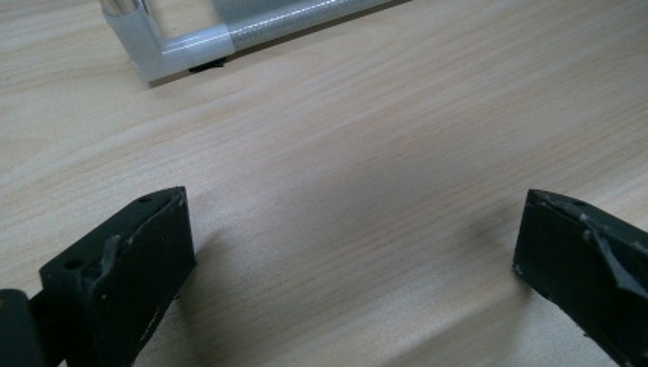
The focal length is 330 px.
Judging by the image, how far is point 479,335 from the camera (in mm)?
89

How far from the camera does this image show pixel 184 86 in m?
0.13

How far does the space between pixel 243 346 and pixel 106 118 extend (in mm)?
94

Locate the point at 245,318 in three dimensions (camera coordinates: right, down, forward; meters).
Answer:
(-0.022, 0.037, 0.091)

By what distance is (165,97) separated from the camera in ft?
0.41

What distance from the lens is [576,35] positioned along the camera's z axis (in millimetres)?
138

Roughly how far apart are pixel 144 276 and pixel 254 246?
3.6 cm

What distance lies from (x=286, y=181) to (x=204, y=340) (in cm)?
5.2

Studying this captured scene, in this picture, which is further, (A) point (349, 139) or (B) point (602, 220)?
(A) point (349, 139)

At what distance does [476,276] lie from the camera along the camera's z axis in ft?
0.32

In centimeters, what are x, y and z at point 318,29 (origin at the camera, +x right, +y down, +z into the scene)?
(-0.2, -6.5, 13.9)

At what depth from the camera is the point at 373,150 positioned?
0.375ft

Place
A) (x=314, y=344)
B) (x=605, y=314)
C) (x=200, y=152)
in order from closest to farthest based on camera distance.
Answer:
(x=605, y=314)
(x=314, y=344)
(x=200, y=152)

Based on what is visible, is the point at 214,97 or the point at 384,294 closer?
the point at 384,294

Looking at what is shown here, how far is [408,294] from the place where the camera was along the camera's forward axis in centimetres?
9.4

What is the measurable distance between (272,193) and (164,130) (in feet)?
0.15

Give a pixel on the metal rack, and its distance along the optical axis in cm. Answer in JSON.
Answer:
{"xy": [171, 52], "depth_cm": 11.8}

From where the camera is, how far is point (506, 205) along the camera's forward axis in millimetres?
106
